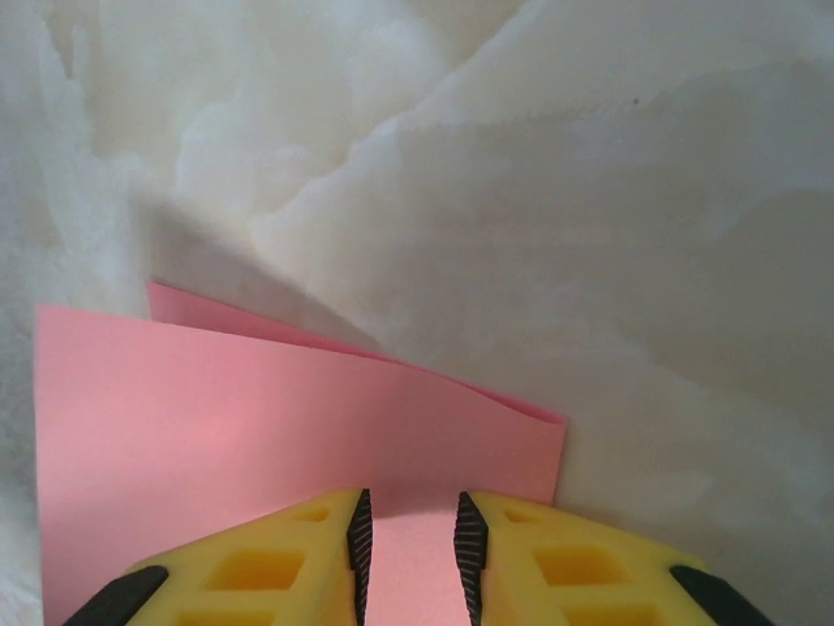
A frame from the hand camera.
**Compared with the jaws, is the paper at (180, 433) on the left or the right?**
left

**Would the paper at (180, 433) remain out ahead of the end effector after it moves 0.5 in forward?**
yep

